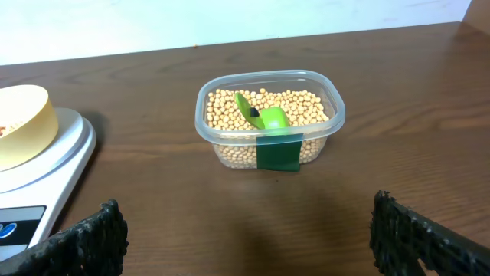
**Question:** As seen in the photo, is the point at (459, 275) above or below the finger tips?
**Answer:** In the photo, the point at (459, 275) is below the finger tips.

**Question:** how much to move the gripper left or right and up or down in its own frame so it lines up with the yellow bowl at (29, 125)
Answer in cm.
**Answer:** Shift 22.6 cm left and 2.6 cm down.

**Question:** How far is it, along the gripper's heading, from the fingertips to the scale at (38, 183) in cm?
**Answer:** 15.5 cm forward.

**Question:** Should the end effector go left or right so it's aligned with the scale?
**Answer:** Hmm, left.

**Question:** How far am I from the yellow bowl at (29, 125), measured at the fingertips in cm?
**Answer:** approx 28.3 cm

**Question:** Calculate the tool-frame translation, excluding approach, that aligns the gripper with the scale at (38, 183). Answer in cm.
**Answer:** It's 22.9 cm left and 9.1 cm down in the gripper's frame.

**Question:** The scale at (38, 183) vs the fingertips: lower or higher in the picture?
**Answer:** The scale at (38, 183) is higher in the picture.

